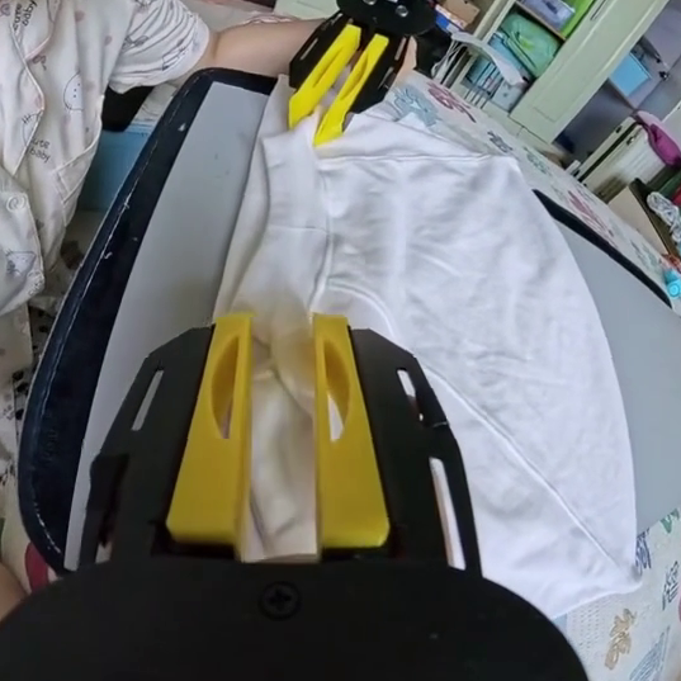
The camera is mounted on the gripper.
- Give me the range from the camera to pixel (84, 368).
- The range from the camera to pixel (84, 368) is 14.1 centimetres.
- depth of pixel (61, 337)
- The range from the camera to pixel (61, 337) is 13.9 centimetres.
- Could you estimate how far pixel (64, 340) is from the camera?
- The z-distance from the camera to pixel (64, 340) is 14.0 centimetres.
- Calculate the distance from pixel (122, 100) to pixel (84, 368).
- distance from pixel (122, 100) to pixel (84, 368) is roughly 62.7 centimetres
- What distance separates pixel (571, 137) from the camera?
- Measured from the camera, pixel (571, 137) is 205.0 centimetres away.
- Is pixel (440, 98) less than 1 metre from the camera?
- yes
